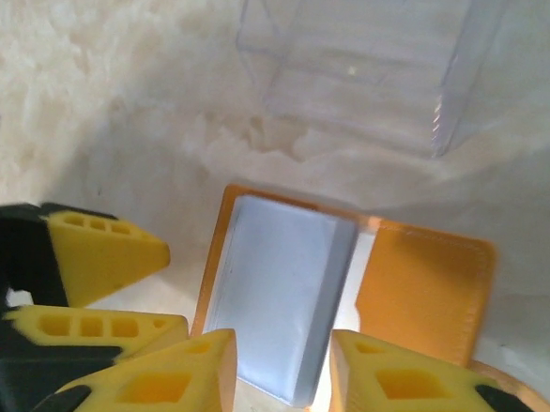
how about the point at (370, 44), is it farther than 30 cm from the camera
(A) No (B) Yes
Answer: A
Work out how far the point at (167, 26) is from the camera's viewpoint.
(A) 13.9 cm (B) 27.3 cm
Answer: B
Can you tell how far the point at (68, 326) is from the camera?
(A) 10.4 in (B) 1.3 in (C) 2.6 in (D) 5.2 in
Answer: D
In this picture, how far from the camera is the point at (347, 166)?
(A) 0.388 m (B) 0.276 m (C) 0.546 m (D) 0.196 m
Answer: D
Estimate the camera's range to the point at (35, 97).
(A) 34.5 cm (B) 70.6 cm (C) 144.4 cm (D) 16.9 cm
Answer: A
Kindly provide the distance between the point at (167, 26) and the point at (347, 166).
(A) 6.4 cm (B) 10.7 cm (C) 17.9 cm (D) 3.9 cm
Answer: C
